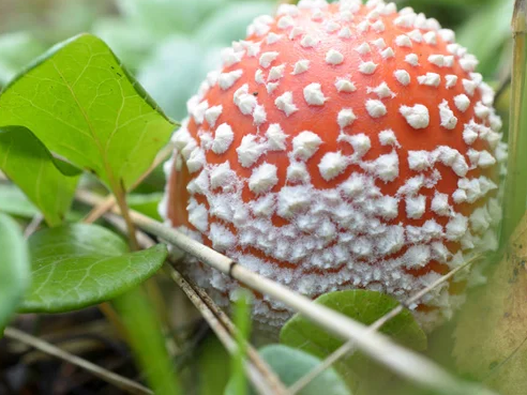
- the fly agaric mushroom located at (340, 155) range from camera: 160mm
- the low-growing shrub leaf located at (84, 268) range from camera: 160mm
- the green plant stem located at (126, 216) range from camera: 179mm
